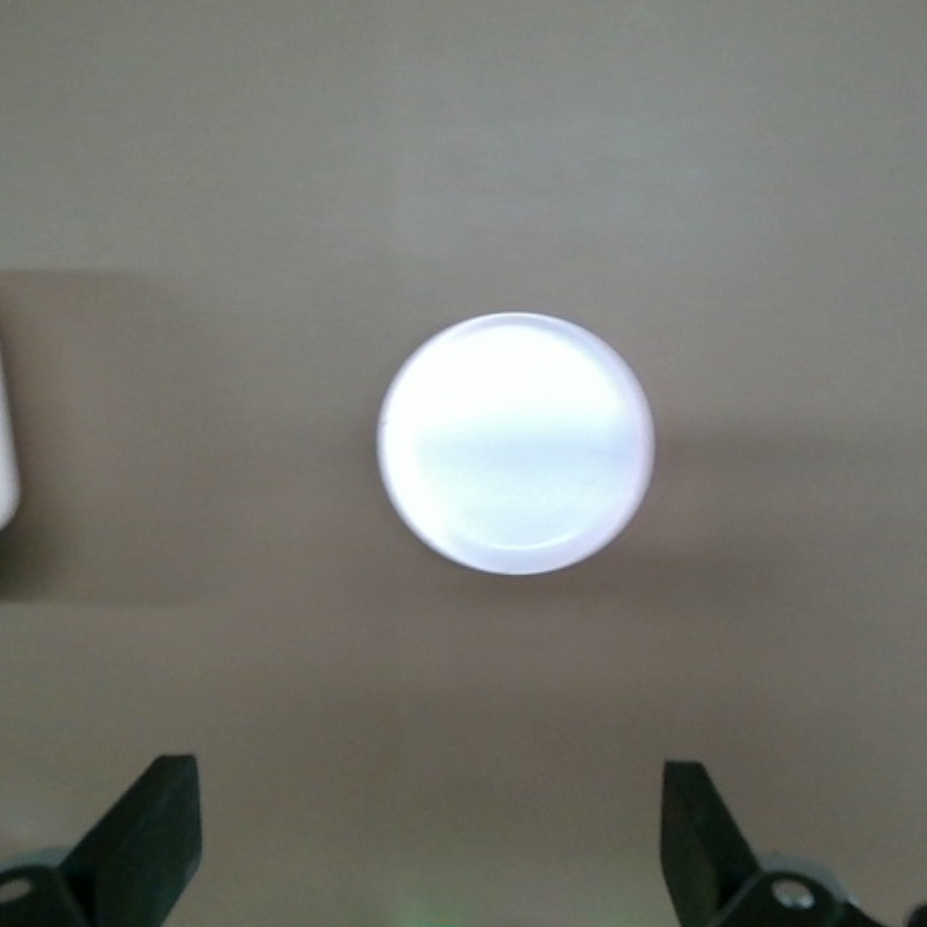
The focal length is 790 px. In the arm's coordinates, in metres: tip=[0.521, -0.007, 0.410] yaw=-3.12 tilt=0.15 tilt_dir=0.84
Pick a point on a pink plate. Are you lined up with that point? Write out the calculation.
Pink plate: pixel (518, 441)
Where the gripper would land: (530, 447)
Offset right in the image ≈ -0.009 m
Offset up in the image ≈ 0.004 m
Image right, in the arm's axes = (cos(yaw), sin(yaw)) = (cos(-3.12), sin(-3.12)) = (-1.000, -0.022)
Image up, in the arm's axes = (-sin(yaw), cos(yaw)) = (0.022, -1.000)
Move = offset right * image right + offset up * image up = -0.009 * (-1.000, -0.022) + 0.004 * (0.022, -1.000) = (0.009, -0.004) m
New position = tip + move = (0.521, -0.007) + (0.009, -0.004) = (0.530, -0.011) m
Length of the move = sqrt(0.009^2 + (-0.004)^2) = 0.010 m
Lined up (within 0.02 m)? 0.010 < 0.02, so yes
